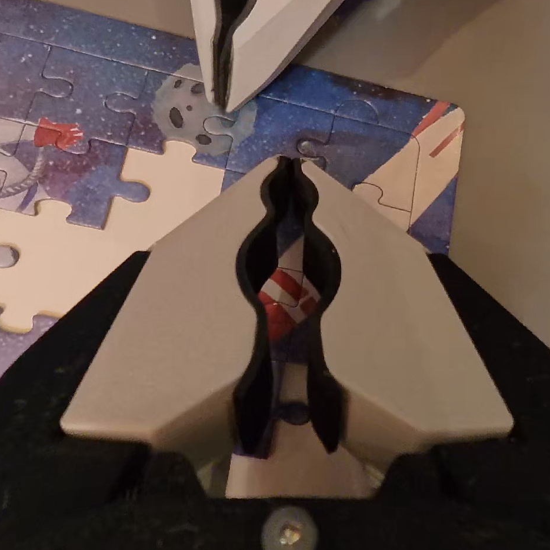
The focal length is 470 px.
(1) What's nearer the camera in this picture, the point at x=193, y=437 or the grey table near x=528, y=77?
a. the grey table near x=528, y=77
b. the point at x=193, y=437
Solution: b
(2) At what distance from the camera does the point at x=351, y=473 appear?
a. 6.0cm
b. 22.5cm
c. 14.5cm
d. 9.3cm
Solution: c
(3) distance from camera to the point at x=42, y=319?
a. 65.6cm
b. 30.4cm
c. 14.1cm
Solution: c
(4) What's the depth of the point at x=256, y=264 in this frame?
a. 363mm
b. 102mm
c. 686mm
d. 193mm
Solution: b
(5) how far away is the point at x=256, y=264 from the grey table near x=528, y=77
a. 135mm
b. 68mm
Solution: a
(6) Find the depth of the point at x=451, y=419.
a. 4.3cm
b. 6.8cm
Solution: b
